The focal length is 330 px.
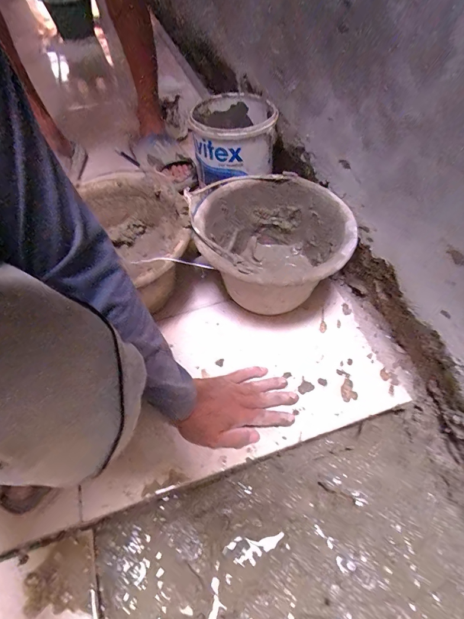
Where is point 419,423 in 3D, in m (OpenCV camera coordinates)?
(0.301, 0.183, 0.528)

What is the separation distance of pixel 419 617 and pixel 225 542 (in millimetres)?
254

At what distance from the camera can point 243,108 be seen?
30.80 inches

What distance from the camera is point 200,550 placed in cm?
45.0

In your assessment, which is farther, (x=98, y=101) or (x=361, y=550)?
(x=98, y=101)

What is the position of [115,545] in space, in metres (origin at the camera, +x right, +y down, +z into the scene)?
(-0.161, 0.328, 0.458)

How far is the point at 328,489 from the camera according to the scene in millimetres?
492

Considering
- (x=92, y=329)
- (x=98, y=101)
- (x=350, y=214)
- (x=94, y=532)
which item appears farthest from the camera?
(x=98, y=101)

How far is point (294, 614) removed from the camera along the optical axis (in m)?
0.41

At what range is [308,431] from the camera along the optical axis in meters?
0.49

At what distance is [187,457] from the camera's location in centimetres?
47.0

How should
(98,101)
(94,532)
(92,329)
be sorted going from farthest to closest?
(98,101) → (94,532) → (92,329)

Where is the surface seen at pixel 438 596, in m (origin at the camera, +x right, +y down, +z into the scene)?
(0.264, 0.367, 0.422)

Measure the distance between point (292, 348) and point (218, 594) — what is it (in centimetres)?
35.3

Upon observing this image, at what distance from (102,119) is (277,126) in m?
0.57

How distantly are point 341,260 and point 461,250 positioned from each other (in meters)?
0.15

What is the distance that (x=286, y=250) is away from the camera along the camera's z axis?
2.193 feet

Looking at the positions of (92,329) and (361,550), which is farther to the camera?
(361,550)

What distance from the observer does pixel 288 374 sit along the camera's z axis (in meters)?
0.54

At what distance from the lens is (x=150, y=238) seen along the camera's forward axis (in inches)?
25.10

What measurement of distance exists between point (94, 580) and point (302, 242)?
2.030ft

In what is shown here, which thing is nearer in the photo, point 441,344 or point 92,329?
point 92,329

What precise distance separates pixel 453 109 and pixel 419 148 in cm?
11.0
